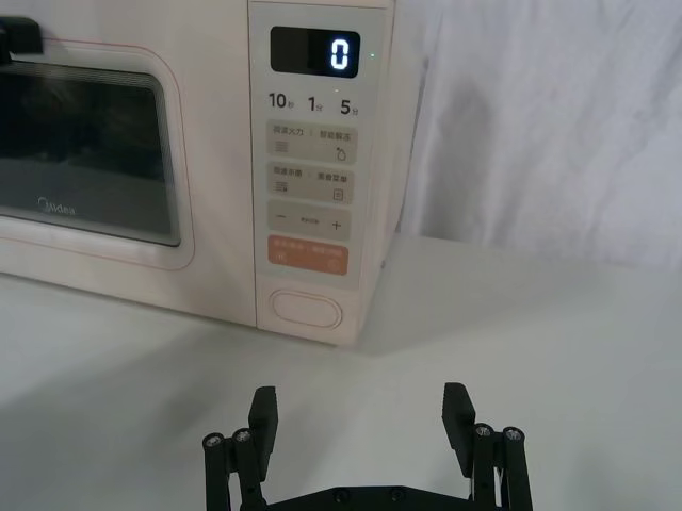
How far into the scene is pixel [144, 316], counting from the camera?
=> About 14.2 inches.
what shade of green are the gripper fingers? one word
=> Black
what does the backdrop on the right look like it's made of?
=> It looks like white fabric, hanging with some wrinkles.
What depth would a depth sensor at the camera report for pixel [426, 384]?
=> About 12.5 inches.
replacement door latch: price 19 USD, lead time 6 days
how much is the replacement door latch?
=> 19 USD
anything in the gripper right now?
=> No, it's empty
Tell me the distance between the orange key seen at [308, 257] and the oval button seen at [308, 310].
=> About 1.8 inches.
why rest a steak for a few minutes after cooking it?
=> So it keeps more of its juices
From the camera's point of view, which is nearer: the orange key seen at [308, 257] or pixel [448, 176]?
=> The orange key seen at [308, 257].
